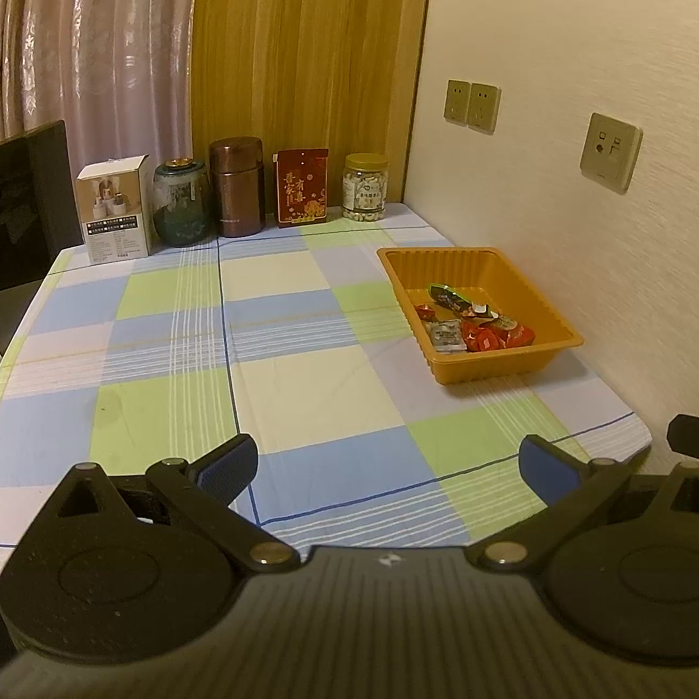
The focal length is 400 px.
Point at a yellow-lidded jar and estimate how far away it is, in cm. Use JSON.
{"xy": [365, 176], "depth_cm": 80.1}
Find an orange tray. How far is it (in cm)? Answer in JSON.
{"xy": [481, 275], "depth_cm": 66.2}
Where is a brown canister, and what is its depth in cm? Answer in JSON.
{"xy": [236, 158], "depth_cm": 67.4}
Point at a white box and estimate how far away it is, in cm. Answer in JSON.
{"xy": [114, 190], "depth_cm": 56.8}
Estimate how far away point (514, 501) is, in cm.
35.2
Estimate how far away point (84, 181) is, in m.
0.53
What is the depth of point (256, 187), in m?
0.73
